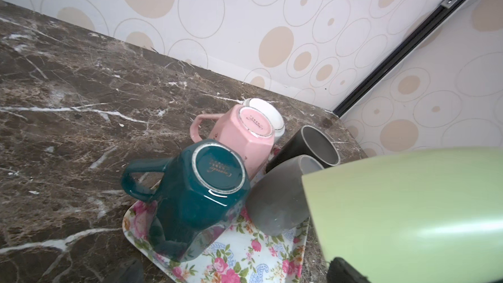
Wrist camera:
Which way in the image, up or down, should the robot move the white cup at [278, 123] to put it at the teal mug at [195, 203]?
down
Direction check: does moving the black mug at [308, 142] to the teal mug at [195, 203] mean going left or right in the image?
left
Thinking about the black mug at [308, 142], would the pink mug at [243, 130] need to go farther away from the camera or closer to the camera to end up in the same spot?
farther
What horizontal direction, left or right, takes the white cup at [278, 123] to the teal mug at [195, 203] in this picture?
left
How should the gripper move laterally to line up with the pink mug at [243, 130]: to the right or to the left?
right
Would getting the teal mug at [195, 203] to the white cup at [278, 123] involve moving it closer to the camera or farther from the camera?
farther
